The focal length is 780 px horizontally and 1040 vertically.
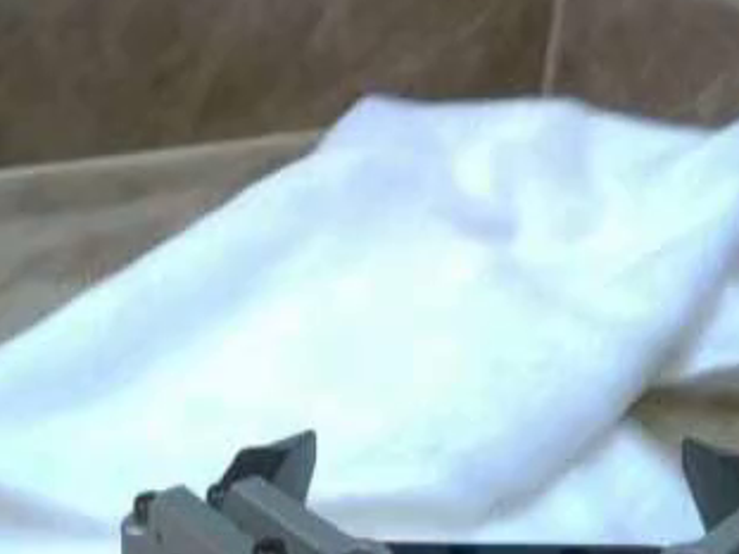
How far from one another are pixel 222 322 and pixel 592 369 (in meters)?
0.136

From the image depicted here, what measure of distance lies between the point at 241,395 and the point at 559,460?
4.20 inches

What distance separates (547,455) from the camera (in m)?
0.256

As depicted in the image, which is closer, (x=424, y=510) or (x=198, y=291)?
(x=424, y=510)

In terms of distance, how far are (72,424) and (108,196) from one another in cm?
18.9

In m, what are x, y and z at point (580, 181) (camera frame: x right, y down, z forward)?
(0.117, -0.039, 0.418)

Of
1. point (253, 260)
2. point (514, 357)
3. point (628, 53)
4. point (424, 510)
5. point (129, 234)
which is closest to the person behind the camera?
point (424, 510)

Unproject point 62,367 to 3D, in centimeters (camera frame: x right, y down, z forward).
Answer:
(-9.5, 2.1, 25.6)

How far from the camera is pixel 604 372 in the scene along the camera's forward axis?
0.285m

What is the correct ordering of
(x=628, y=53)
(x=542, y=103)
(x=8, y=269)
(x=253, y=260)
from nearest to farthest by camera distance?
1. (x=253, y=260)
2. (x=8, y=269)
3. (x=542, y=103)
4. (x=628, y=53)

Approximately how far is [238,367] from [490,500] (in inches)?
3.65

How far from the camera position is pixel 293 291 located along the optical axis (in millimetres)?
305

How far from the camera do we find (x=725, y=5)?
0.556 meters

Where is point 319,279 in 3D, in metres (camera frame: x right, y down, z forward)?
(-0.019, 0.000, 0.312)

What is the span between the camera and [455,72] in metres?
0.610

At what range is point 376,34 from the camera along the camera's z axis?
551 mm

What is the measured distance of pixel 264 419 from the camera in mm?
255

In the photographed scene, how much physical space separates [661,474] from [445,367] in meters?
0.081

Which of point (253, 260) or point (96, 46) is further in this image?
point (96, 46)

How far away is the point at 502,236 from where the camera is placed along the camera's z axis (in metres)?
0.371

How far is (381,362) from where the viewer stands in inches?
10.92

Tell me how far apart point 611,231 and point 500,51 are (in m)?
0.282

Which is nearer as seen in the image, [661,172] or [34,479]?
[34,479]
